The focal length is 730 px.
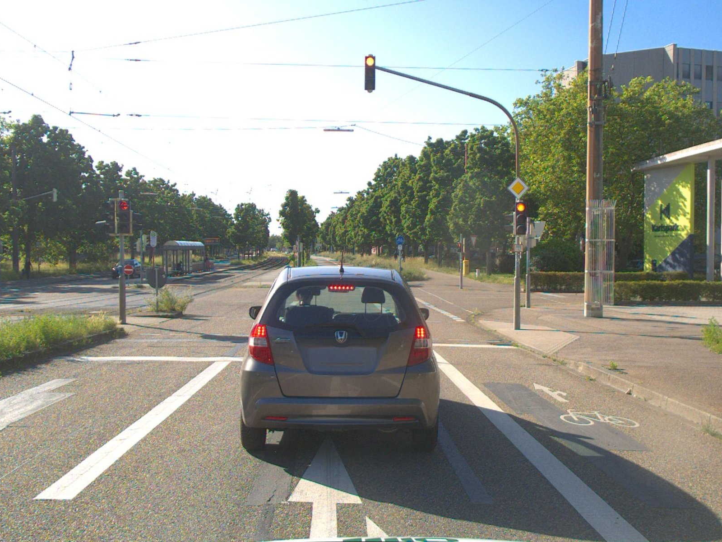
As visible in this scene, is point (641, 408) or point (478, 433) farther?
point (641, 408)

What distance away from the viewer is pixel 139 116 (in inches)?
835

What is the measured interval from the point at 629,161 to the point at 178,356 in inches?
1846

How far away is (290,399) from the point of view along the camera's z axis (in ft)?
18.6

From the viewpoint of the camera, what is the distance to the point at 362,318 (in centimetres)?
716

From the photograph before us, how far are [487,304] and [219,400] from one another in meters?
22.8

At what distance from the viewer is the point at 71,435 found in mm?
6624

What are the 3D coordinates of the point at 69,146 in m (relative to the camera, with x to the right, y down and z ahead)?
(-27.70, -11.32, 69.20)

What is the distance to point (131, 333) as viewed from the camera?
1668 cm

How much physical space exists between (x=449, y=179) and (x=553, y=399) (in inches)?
2265

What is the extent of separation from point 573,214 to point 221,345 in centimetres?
5095

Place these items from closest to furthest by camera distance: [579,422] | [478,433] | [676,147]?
[478,433]
[579,422]
[676,147]

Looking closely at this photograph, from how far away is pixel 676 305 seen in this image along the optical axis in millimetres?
30291

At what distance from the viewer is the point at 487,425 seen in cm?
728

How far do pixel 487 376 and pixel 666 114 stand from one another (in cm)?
4611

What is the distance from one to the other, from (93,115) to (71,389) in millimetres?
13873

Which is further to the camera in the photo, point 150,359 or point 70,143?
point 70,143

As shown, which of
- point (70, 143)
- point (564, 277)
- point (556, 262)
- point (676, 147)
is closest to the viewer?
point (564, 277)

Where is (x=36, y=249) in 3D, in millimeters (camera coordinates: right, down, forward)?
(-32628, -2071, 73322)

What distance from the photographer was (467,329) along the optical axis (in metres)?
19.4

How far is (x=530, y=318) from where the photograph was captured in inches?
878

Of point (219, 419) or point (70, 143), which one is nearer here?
point (219, 419)

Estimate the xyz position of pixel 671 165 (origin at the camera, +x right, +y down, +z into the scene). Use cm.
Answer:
(2146, -696, 5026)
